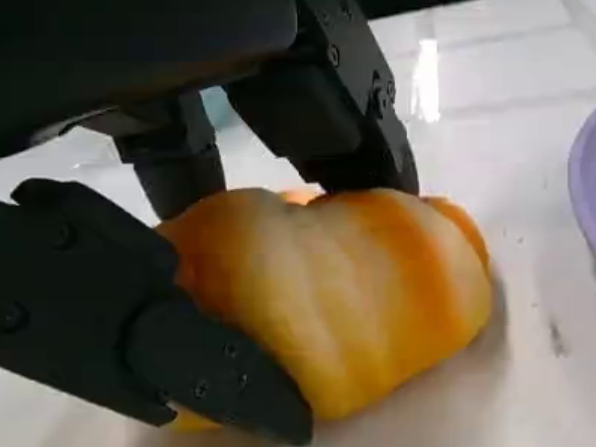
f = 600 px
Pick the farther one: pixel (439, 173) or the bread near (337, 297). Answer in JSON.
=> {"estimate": "pixel (439, 173)"}
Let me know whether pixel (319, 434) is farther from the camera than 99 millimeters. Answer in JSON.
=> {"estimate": true}
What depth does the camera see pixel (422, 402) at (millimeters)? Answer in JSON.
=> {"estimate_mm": 143}
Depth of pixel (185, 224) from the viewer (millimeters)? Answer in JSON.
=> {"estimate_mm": 128}
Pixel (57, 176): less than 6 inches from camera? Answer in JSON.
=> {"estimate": false}
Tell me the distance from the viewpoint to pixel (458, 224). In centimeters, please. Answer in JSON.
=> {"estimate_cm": 15.0}
